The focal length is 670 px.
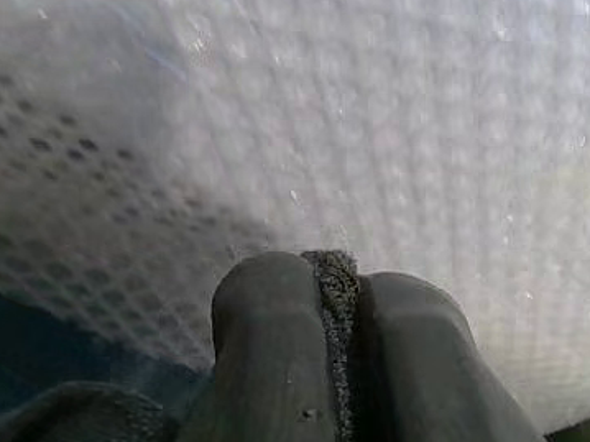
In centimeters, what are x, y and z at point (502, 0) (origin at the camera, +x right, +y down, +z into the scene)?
(4.0, -4.3, 13.1)

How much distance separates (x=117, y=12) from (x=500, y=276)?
138 millimetres

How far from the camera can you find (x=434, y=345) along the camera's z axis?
0.226 ft

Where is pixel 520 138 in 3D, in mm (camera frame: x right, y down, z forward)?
(53, -19, 161)

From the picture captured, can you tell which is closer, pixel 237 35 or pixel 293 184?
pixel 237 35

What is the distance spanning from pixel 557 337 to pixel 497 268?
0.065 meters

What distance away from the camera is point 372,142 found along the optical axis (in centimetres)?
15.5

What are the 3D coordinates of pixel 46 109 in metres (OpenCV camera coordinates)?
(-0.052, -0.023, 0.139)

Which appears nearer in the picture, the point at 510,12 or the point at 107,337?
the point at 510,12

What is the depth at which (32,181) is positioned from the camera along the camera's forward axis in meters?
0.155

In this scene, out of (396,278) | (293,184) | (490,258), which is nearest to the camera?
(396,278)

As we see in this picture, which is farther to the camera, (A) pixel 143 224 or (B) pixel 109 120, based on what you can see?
(A) pixel 143 224

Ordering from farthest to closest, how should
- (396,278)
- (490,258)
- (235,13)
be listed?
(490,258) > (235,13) > (396,278)

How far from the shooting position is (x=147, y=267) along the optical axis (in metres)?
0.182

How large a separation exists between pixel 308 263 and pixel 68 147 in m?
0.079

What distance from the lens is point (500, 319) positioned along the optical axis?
227 millimetres

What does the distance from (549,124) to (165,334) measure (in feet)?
0.417

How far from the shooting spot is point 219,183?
0.522 ft

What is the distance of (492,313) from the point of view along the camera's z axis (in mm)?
222

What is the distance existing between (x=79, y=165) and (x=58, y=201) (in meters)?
0.014

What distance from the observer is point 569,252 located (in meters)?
0.202

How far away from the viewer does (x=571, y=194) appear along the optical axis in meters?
0.181
